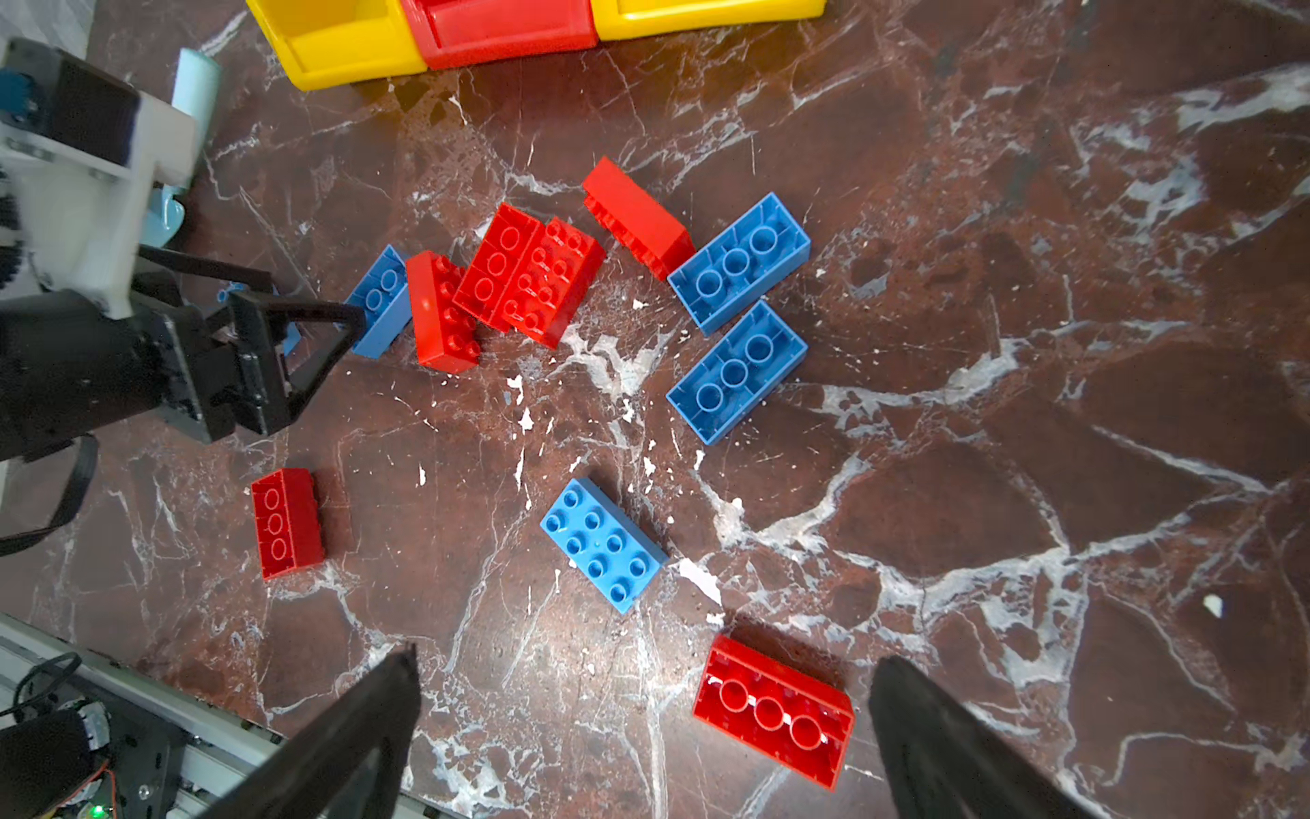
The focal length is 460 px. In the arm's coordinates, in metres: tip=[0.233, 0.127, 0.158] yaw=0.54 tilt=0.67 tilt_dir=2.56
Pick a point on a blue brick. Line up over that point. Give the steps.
Blue brick: at (757, 251)
Going straight down, the gripper lands at: (735, 557)
Gap right in the image ≈ 0.017 m
Gap up in the image ≈ 0.140 m
Image right, in the arm's axes = (cos(yaw), sin(yaw)) = (cos(0.54), sin(0.54)) = (0.858, 0.514)
Image up, in the arm's axes = (-sin(yaw), cos(yaw)) = (-0.514, 0.858)
Move = gap right · image right + gap up · image up = 0.017 · (0.858, 0.514) + 0.140 · (-0.514, 0.858) = (-0.057, 0.129) m
Goal = tip + move = (0.233, 0.127) + (-0.057, 0.129) = (0.176, 0.256) m
Distance to move = √((-0.057)² + 0.129²) = 0.141 m
Already lined up (within 0.02 m)? 0.141 ≥ 0.02, so no
